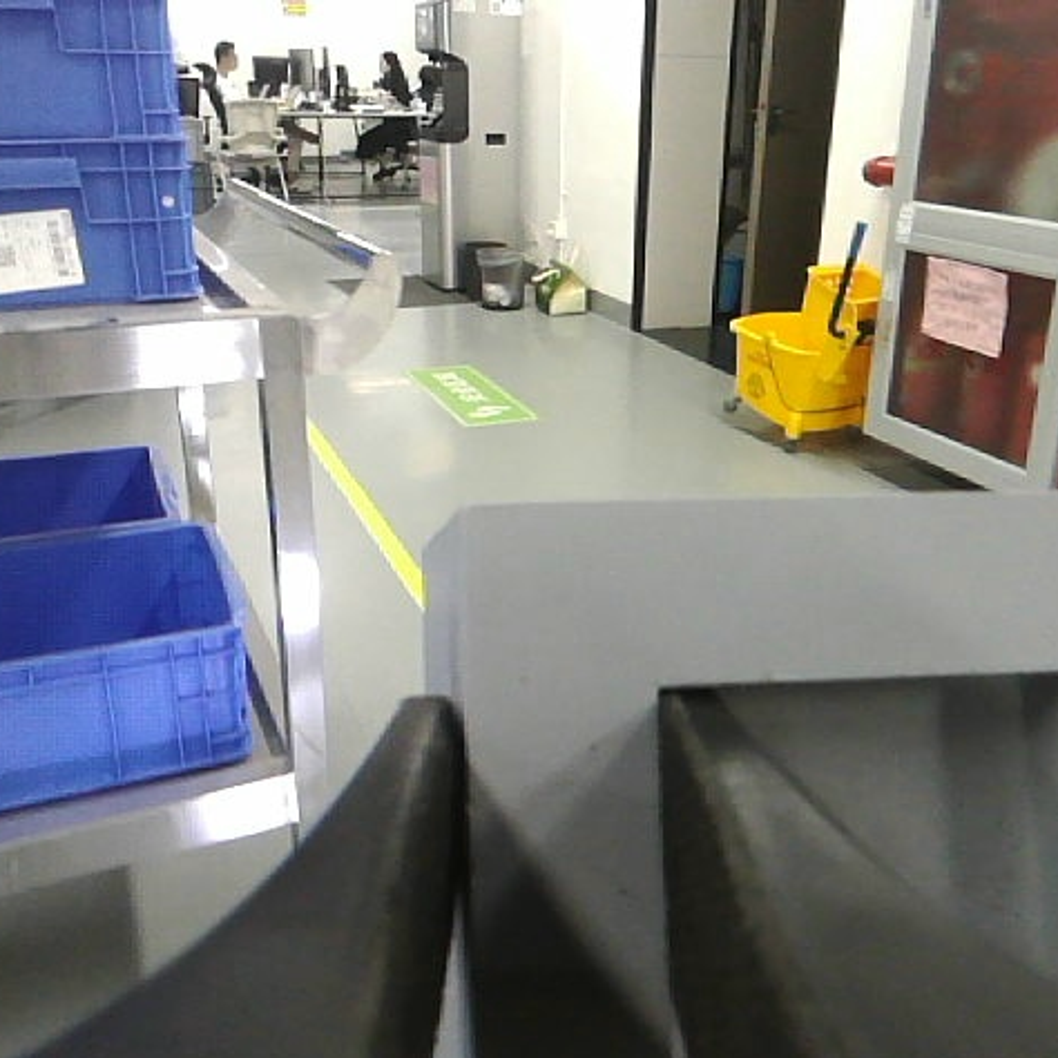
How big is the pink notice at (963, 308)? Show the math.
Physical size ≈ 21.2 cm
Edge pixels: (958, 346), (970, 264)
Apparent size = √((970 − 958)² + (346 − 264)²) = 83 px
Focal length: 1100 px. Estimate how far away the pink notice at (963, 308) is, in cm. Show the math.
Distance = focal length × physical size / apparent size = 1100 × 21.2 / 83 = 281.0 cm
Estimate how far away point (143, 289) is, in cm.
113.3
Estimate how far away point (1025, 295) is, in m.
2.691
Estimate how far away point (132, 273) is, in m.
1.125
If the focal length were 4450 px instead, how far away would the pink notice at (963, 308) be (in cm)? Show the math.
Distance = focal length × physical size / apparent size = 4450 × 21.2 / 83 = 1136.6 cm
